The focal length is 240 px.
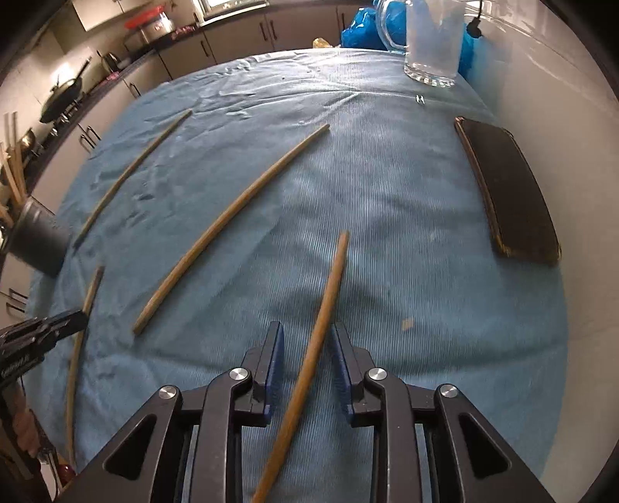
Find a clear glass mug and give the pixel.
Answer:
(431, 43)

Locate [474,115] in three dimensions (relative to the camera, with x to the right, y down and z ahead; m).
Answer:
(0.203, -0.183, 0.186)

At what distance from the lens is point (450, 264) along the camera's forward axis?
0.431ft

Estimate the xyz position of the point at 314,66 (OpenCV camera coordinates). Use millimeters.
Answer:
(14, -300, 260)

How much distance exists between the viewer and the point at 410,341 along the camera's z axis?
11.9 cm

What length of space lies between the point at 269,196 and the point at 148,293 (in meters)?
0.12

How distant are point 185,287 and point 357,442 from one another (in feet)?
0.48

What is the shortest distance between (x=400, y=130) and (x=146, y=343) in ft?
0.91

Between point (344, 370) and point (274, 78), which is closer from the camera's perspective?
point (344, 370)

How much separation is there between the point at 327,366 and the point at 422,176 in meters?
0.15

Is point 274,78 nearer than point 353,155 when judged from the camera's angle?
No

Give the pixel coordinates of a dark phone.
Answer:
(511, 194)

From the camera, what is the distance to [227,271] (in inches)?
5.91

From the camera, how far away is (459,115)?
186 millimetres

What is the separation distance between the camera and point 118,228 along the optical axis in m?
0.19

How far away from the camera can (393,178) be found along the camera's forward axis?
6.32 inches

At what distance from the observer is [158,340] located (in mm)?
138

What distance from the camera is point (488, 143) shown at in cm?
15.6

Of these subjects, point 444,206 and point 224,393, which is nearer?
point 224,393
